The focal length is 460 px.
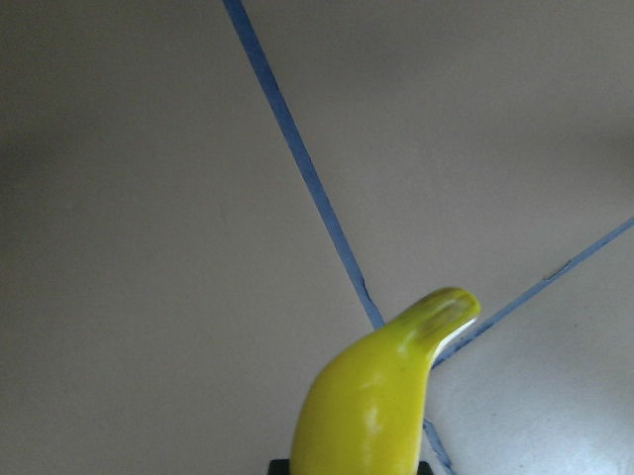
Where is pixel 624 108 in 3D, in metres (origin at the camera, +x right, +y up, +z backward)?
(0.269, 0.116, -0.402)

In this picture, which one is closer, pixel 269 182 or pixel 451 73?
pixel 269 182

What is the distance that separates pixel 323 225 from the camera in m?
0.33

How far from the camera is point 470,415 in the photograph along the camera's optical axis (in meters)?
0.45

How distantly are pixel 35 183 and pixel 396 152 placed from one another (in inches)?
9.04

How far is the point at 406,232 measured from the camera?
1.170 ft

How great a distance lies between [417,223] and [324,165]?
3.64 inches

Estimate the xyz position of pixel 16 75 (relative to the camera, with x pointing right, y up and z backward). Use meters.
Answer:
(-0.156, 0.085, -0.237)

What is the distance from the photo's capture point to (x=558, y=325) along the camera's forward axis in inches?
17.98

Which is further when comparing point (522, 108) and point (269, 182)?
point (522, 108)

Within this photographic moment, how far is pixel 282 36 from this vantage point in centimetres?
28.0

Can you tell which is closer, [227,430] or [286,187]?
[286,187]

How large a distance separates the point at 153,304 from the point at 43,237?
0.08 metres

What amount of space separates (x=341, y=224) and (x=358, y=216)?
14 mm

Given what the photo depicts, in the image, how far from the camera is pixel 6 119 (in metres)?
0.24

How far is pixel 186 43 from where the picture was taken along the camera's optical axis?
0.26 m

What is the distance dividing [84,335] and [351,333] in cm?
19.0

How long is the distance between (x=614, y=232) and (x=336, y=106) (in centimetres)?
32.0

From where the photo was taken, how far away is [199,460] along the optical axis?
348mm

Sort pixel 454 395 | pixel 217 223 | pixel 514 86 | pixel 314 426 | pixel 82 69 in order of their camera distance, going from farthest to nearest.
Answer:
1. pixel 454 395
2. pixel 514 86
3. pixel 217 223
4. pixel 82 69
5. pixel 314 426

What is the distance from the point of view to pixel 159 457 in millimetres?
335

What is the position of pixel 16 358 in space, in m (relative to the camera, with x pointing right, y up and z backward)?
(-0.183, -0.072, -0.278)

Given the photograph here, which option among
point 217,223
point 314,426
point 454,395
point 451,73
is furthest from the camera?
point 454,395
